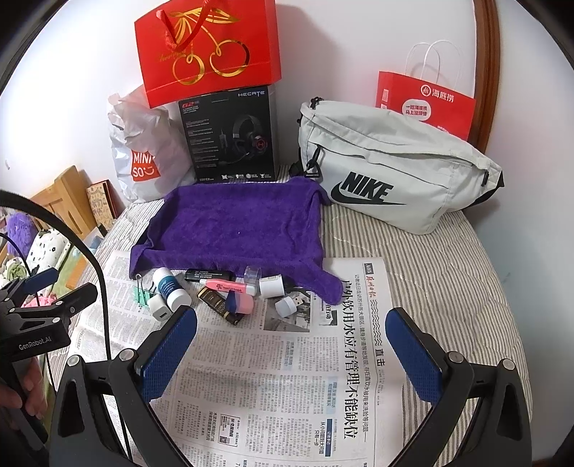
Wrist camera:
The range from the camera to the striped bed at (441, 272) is 31 centimetres.
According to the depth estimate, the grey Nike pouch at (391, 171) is 34 centimetres from the camera.
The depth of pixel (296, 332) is 26 centimetres.
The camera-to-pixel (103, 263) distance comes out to 37 centimetres.
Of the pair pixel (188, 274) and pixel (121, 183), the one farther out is pixel (121, 183).
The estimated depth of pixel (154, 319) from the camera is 28 centimetres.
